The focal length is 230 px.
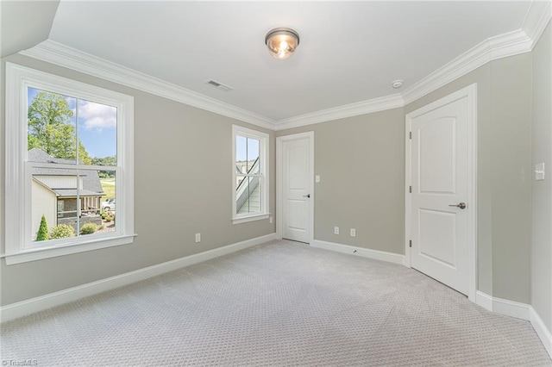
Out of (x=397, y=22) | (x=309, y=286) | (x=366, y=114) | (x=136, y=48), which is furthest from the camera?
(x=366, y=114)

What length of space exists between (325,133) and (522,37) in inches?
98.3

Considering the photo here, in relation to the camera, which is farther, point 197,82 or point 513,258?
point 197,82

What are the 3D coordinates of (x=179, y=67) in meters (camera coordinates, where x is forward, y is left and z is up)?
(2.54, 1.04, 1.25)

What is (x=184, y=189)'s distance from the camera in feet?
10.5

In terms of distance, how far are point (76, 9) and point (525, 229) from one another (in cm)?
388

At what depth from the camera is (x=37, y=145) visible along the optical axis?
6.97 ft

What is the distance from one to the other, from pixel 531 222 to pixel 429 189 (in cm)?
100

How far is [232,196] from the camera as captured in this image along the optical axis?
3.91 meters

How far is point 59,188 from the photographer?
2240 mm

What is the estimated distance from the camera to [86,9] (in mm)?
1686

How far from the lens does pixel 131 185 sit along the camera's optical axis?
8.79 feet

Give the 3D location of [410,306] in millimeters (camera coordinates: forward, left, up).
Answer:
(2182, -1247, -1142)

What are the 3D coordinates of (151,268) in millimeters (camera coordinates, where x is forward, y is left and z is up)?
(2857, 1517, -1034)

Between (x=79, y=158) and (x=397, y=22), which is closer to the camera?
(x=397, y=22)

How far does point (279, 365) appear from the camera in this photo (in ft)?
4.84

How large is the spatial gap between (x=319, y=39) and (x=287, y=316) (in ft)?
7.89

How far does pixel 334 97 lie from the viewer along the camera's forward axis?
341 cm

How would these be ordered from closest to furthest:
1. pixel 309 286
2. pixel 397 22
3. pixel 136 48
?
pixel 397 22 < pixel 136 48 < pixel 309 286

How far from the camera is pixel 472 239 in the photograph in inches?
89.8

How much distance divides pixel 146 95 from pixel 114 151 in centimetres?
77

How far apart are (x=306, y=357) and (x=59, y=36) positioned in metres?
3.19

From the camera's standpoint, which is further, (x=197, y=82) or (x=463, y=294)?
(x=197, y=82)
